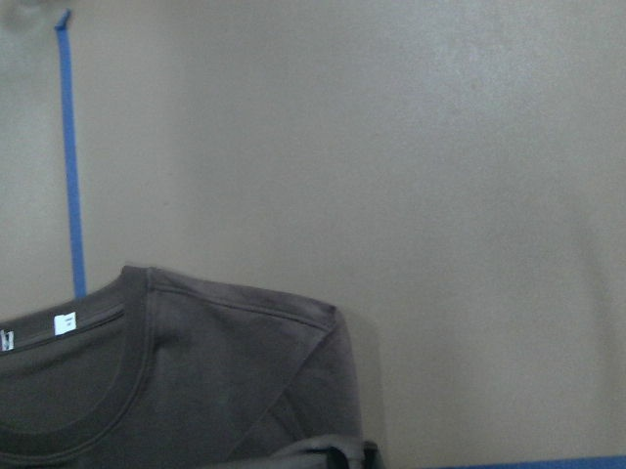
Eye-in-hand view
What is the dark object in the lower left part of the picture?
The dark object in the lower left is a shirt.
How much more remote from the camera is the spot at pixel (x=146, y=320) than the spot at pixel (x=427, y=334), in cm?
4.1 cm
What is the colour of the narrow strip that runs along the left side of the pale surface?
Blue.
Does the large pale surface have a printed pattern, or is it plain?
The large pale surface is plain.
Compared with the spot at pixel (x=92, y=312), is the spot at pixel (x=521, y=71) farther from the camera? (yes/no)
no
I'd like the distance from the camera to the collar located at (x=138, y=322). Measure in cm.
30.5 cm
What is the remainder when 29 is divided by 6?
The remainder when 29 is divided by 6 is 5.
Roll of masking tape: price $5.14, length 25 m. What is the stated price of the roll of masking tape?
The stated price of the roll of masking tape is $5.14.
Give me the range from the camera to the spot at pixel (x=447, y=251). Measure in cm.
26.5 cm
